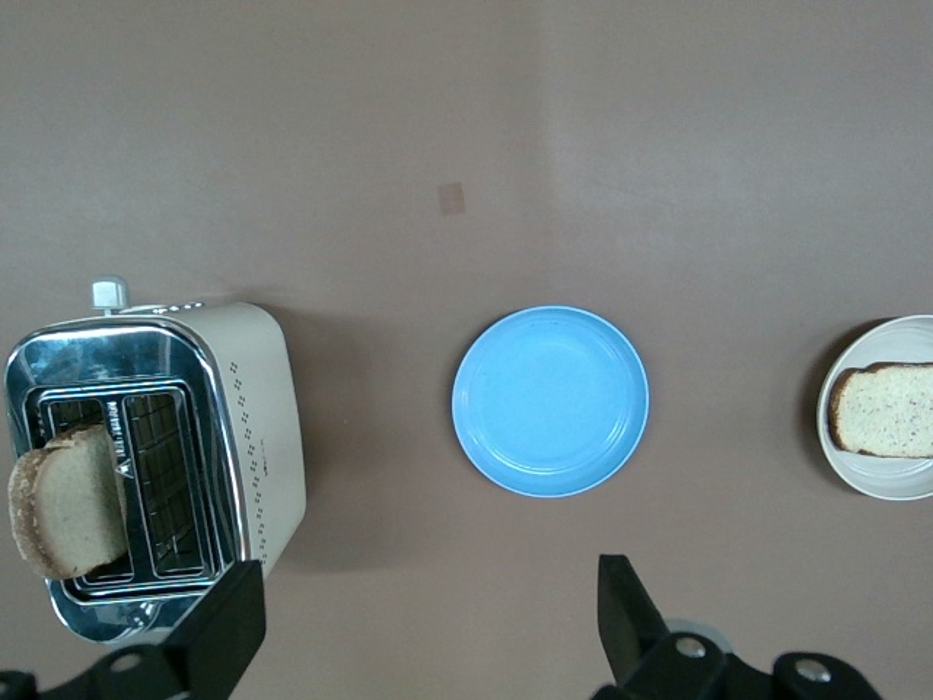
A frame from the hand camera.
Query: After mirroring the image top-to-bottom, on which side of the gripper, left or right, would the toaster sit?
A. right B. left
Result: B
Query: If the gripper moved a little to the right in this view, would it get closer to the toaster?
A. no B. yes
Result: A
